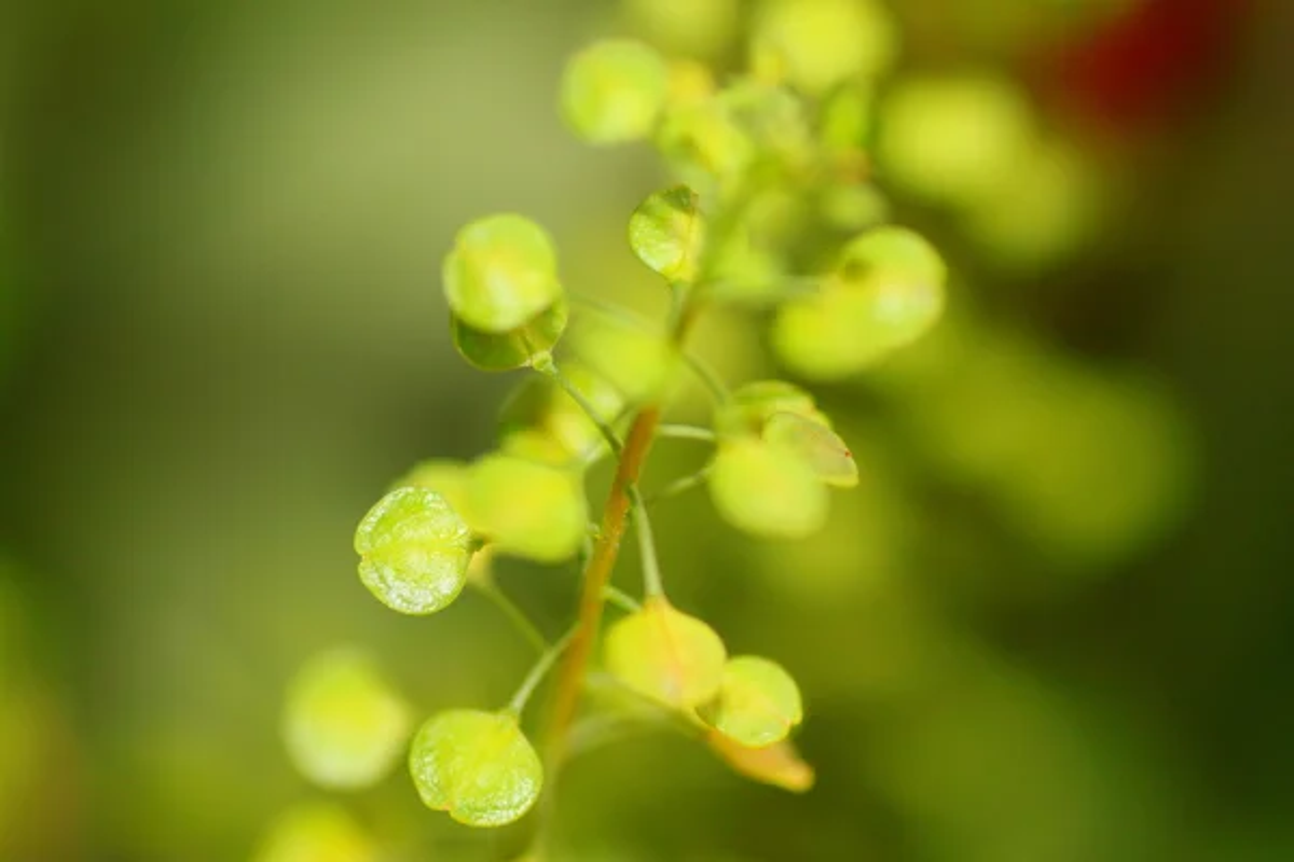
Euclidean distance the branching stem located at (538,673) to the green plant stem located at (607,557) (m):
0.004
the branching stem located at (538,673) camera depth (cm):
5.5
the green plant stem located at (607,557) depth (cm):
5.4
